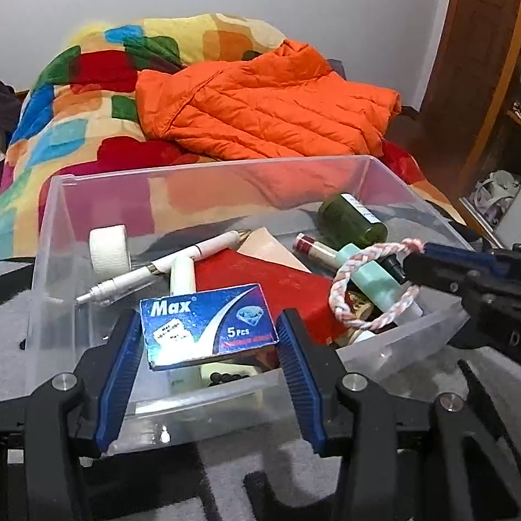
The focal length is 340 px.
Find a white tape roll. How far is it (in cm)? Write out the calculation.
Location: (110, 248)
Edges: (105, 227), (113, 277)
Apparent span = sqrt((113 - 105)^2 + (277 - 227)^2) = 51 px
True span: about 3.4 cm
Depth = focal length * true span / apparent span = 340 * 3.4 / 51 = 22.7 cm
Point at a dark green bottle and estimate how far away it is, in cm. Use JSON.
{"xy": [352, 221], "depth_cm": 25.2}
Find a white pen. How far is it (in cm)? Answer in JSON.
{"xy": [168, 262], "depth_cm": 22.5}
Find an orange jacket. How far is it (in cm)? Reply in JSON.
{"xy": [267, 108], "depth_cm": 53.7}
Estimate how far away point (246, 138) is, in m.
0.521
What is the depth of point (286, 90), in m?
0.589
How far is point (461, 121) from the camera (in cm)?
169.0
